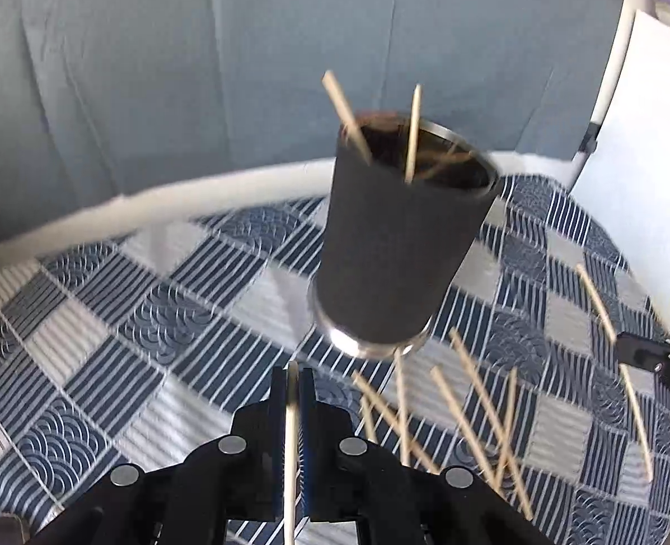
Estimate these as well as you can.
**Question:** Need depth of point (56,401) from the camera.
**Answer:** About 21 centimetres from the camera.

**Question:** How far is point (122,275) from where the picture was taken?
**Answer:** Approximately 30 centimetres.

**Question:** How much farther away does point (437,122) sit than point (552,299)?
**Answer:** Roughly 12 centimetres.

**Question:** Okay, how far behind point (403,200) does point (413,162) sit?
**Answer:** I'd say 6 centimetres.

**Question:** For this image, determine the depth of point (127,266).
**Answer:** Somewhere near 31 centimetres.

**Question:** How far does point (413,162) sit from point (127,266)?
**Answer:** About 29 centimetres, straight-line.

